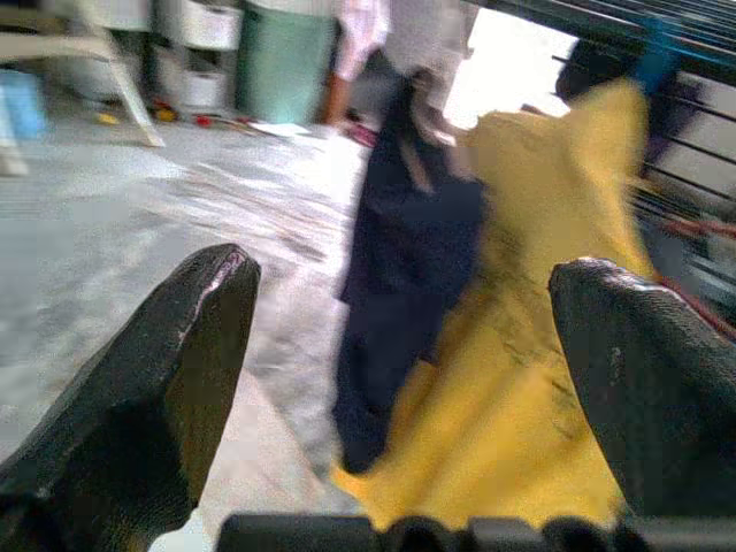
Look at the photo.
Measured from the camera, point (604, 418) is 83 mm away.
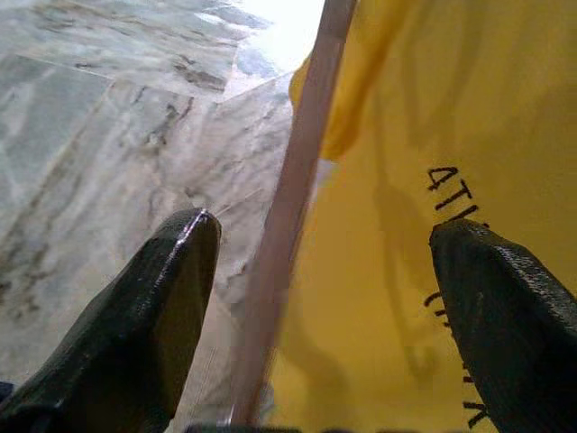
Measured from the camera, point (158, 171) is 921 mm away.
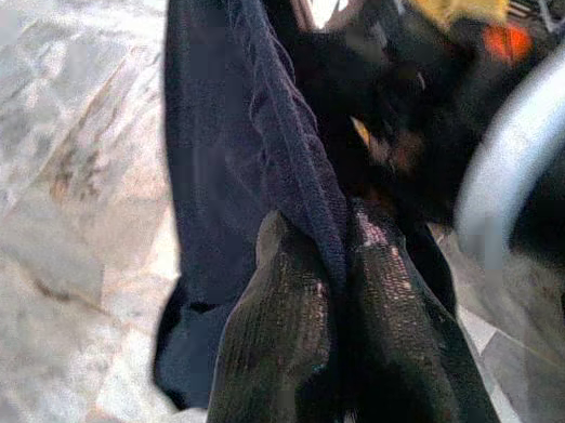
Measured from the camera, point (74, 133) is 1145 mm away.
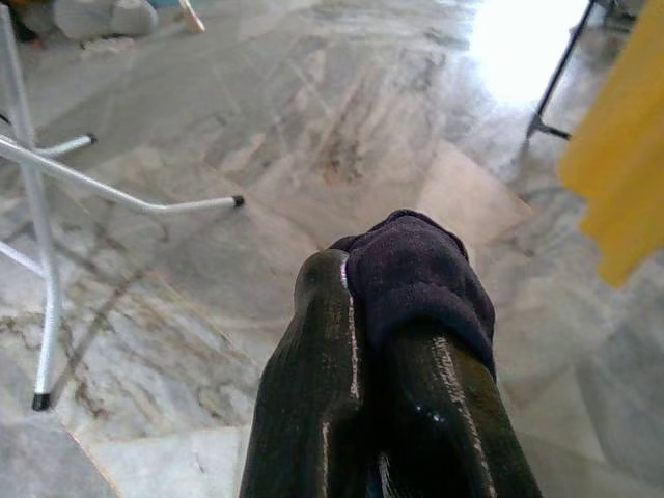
Measured from the camera, point (362, 192) is 1069 mm away.
